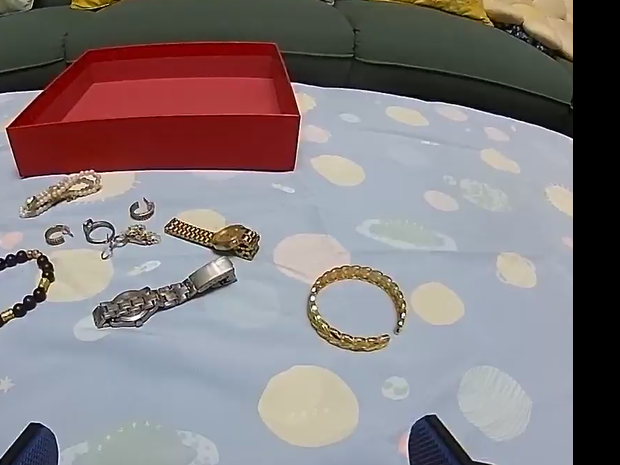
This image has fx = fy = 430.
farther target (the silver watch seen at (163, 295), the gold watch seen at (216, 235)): The gold watch
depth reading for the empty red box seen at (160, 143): 32.0 cm
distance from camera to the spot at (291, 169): 34.9 cm
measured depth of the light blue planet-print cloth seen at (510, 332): 23.7 cm
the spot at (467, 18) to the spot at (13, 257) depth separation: 92.2 cm
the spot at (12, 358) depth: 18.8 cm
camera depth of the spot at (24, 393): 17.2 cm
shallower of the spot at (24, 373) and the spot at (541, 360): The spot at (24, 373)
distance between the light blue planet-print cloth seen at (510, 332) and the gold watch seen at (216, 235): 19.5 cm
